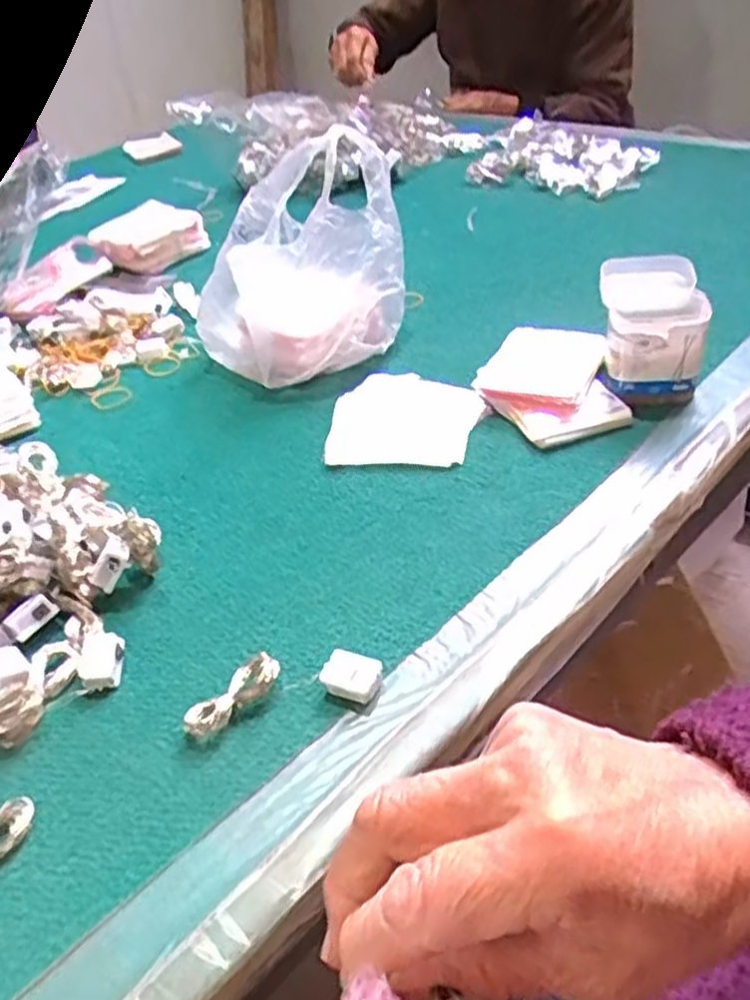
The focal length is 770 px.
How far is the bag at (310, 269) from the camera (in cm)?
63.5
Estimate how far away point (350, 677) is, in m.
0.39
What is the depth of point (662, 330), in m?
0.54
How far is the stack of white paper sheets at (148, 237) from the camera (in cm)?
88.0
